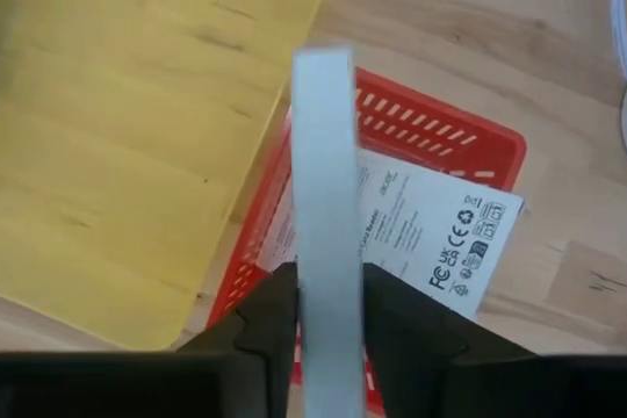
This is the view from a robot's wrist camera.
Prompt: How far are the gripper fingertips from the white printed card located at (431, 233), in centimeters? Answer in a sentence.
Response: The Euclidean distance from the gripper fingertips to the white printed card located at (431, 233) is 8.9 cm.

